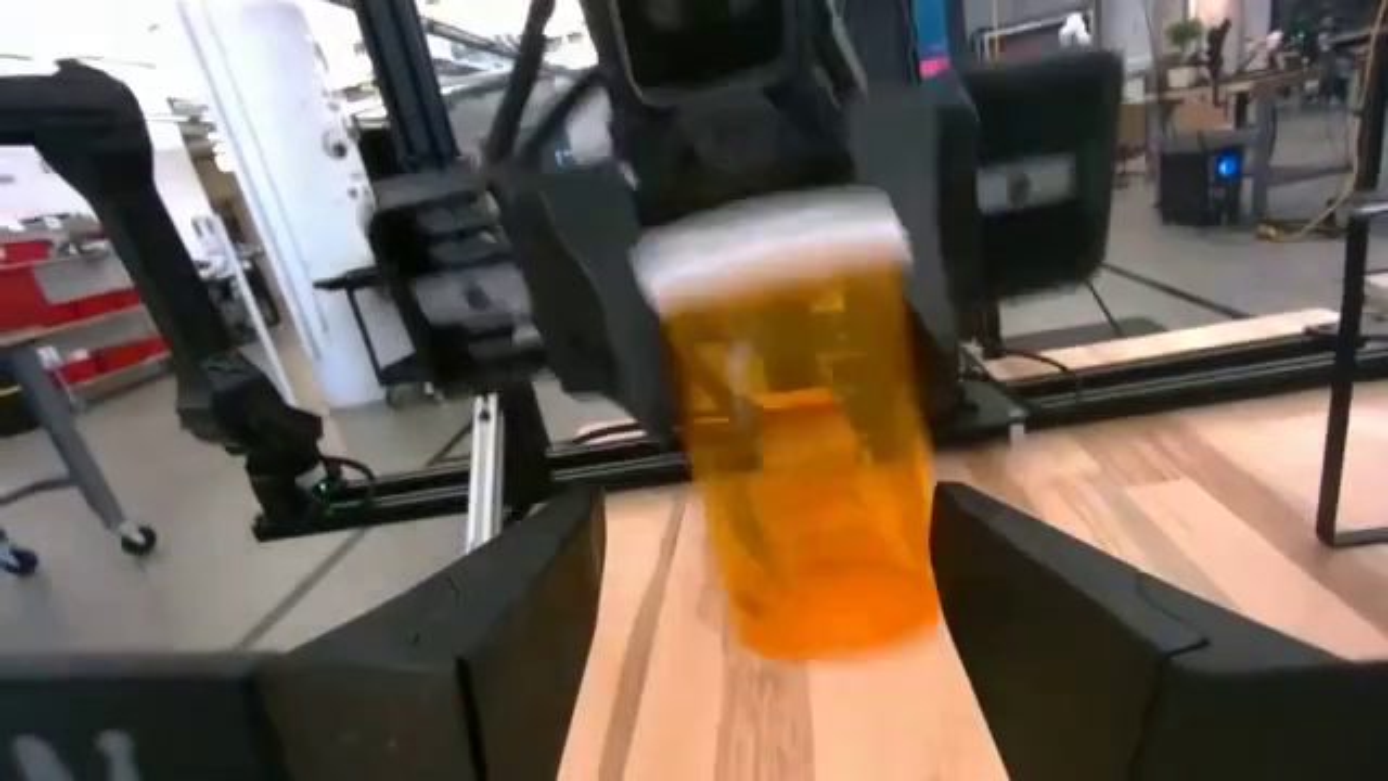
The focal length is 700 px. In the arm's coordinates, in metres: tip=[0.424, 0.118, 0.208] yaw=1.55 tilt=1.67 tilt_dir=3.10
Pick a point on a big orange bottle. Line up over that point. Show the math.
Big orange bottle: at (768, 274)
Going straight down, the gripper lands: below the picture
Gap right in the picture ≈ 0.009 m
Gap up in the picture ≈ 0.020 m
Picture right, in the arm's axes = (cos(yaw), sin(yaw)) = (cos(1.55), sin(1.55)) = (0.021, 1.000)
Picture up, in the arm's axes = (-sin(yaw), cos(yaw)) = (-1.000, 0.021)
Move = gap right * picture right + gap up * picture up = 0.009 * (0.021, 1.000) + 0.020 * (-1.000, 0.021) = (-0.020, 0.009) m
New position = tip + move = (0.424, 0.118) + (-0.020, 0.009) = (0.404, 0.127) m
Length of the move = sqrt((-0.020)^2 + 0.009^2) = 0.022 m
Already lined up (within 0.02 m)? 0.022 >= 0.02, so no
